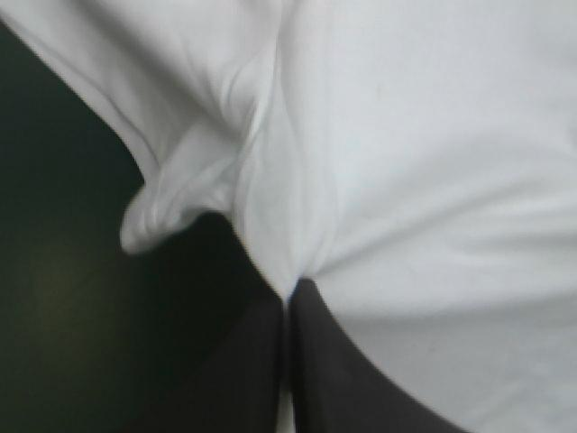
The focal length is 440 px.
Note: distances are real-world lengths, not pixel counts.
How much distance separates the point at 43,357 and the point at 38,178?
9.7cm

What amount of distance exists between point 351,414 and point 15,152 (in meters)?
0.24

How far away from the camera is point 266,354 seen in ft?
0.27

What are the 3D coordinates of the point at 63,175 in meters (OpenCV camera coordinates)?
(-0.119, -0.010, 0.241)

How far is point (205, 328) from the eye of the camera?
0.812 feet

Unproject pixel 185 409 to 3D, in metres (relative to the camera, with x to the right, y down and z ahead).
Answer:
(-0.014, 0.030, 0.063)

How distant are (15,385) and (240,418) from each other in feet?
0.79

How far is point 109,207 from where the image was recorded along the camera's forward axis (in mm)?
243

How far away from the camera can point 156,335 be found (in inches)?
9.69

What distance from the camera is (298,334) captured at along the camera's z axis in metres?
0.09

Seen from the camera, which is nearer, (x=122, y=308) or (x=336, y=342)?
(x=336, y=342)

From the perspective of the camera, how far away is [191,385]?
0.07m

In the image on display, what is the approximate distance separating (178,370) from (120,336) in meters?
0.04

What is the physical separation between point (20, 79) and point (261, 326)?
21.8 centimetres

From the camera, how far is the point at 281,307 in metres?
0.10

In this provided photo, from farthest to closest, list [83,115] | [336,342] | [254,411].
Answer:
[83,115]
[336,342]
[254,411]

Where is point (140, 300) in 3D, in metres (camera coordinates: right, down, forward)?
(-0.079, 0.058, 0.245)

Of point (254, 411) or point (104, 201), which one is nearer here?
point (254, 411)

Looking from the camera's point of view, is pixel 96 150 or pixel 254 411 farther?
pixel 96 150

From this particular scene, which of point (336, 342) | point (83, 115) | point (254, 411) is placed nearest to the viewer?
point (254, 411)

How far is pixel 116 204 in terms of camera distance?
0.794 feet

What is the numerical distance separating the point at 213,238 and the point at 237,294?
34 mm

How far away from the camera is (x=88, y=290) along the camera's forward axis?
244 millimetres
